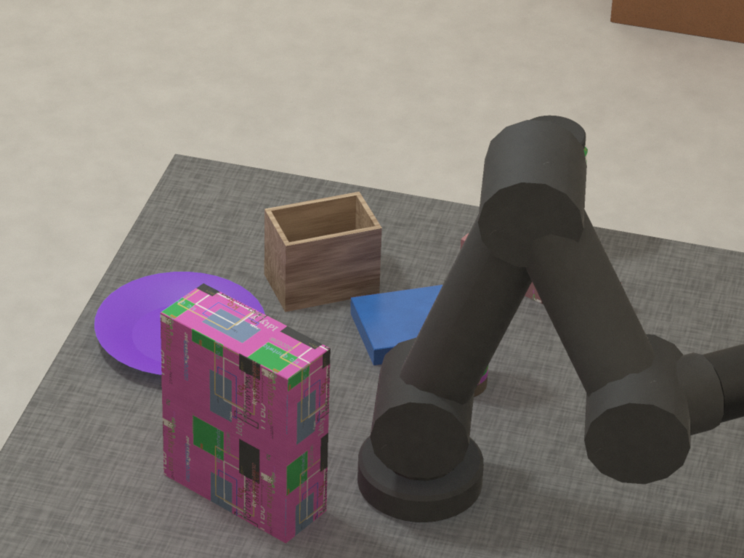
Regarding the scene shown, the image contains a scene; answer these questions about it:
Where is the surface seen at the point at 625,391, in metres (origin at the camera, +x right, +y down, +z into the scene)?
(0.229, 0.102, 2.453)

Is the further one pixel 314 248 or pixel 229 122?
pixel 229 122

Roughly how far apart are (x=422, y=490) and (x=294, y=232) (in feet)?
1.41

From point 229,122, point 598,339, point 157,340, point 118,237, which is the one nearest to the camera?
point 598,339

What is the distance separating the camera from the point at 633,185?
4.58m

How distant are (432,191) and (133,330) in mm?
1680

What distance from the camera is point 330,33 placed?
4947mm

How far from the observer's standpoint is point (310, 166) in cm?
459.7

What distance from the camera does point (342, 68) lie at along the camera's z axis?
485.0 centimetres

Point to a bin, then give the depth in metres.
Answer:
(322,251), 2.927 metres

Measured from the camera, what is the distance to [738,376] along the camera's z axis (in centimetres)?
251.0

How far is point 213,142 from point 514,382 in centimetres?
185.6

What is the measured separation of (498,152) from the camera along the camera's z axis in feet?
8.24

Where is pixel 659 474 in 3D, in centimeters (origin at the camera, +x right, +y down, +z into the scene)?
(26.3, 17.9, 248.3)

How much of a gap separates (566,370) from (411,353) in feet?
1.02

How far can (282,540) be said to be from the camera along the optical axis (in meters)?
2.66

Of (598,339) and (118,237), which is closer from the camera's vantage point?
(598,339)

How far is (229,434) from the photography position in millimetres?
2632
